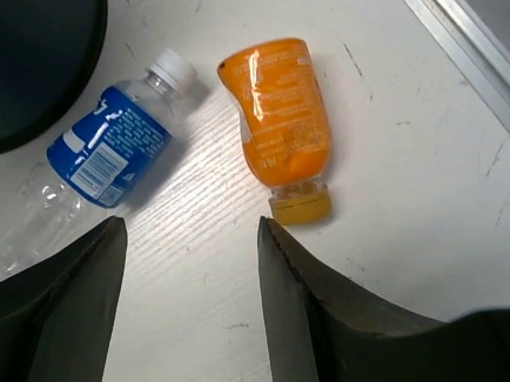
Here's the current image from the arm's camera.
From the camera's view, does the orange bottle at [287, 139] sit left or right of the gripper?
right
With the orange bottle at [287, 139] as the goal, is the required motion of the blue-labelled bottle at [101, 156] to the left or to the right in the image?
right
